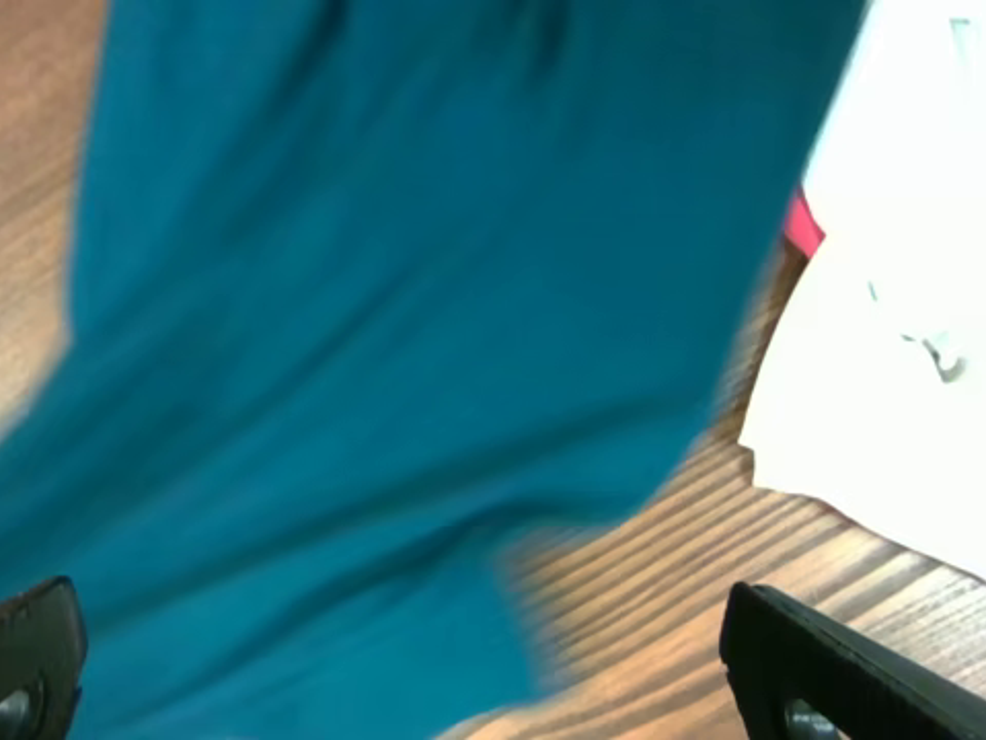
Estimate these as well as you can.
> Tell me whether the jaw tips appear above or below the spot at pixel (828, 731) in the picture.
Above
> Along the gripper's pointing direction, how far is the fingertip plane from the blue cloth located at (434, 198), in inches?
Approx. 11.4 inches
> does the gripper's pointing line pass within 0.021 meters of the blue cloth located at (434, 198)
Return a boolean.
True
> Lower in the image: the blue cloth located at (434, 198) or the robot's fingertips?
The robot's fingertips
